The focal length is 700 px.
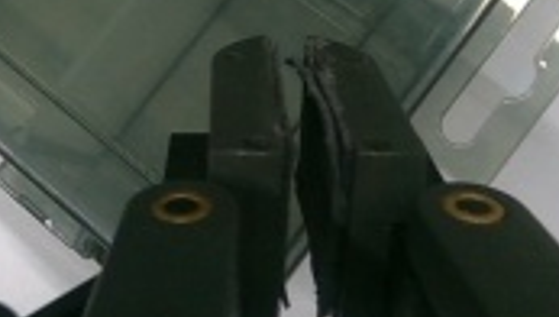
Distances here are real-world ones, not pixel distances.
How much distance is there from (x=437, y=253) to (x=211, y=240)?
0.022 metres

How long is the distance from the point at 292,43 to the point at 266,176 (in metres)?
0.084

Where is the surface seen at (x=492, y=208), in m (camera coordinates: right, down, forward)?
(0.022, 0.005, 0.075)

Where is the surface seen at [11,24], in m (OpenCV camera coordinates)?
(-0.066, -0.033, 0.165)

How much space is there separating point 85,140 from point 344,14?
67mm

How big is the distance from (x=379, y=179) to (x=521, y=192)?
8.6 centimetres

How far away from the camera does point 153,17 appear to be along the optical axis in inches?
5.22

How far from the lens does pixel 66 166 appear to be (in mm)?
120

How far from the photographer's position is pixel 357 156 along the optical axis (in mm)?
79

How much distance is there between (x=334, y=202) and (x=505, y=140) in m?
0.050

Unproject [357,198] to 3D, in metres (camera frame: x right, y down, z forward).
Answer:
(0.008, 0.004, 0.080)

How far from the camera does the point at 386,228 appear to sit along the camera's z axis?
0.268 ft

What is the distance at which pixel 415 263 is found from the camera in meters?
0.074

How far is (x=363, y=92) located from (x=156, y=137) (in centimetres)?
7.9

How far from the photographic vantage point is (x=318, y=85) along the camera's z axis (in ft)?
0.313

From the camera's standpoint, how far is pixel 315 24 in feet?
0.526

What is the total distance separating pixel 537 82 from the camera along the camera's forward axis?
0.399 ft

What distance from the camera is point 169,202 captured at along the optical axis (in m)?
0.075

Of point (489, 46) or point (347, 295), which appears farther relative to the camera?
point (489, 46)
